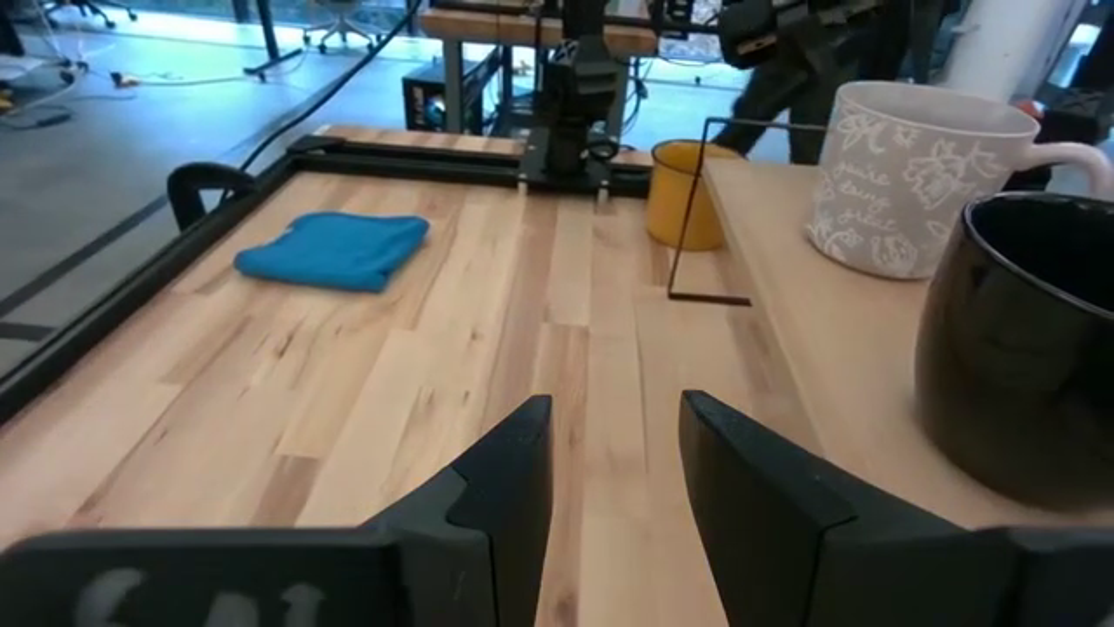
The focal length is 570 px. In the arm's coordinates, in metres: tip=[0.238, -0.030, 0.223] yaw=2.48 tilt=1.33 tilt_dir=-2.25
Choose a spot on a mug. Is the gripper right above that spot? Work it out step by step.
Mug: pixel (1015, 340)
Spot straight below the gripper: below the picture
Error right in the picture ≈ 0.143 m
Error up in the picture ≈ 0.071 m
Picture right, in the arm's axes = (cos(yaw), sin(yaw)) = (cos(2.48), sin(2.48)) = (-0.789, 0.614)
Picture up, in the arm's axes = (-sin(yaw), cos(yaw)) = (-0.614, -0.789)
Move = error right * picture right + error up * picture up = 0.143 * (-0.789, 0.614) + 0.071 * (-0.614, -0.789) = (-0.156, 0.032) m
New position = tip + move = (0.238, -0.030) + (-0.156, 0.032) = (0.082, 0.002) m
Distance to move = sqrt((-0.156)^2 + 0.032^2) = 0.159 m
Lined up (within 0.02 m)? 0.159 >= 0.02, so no
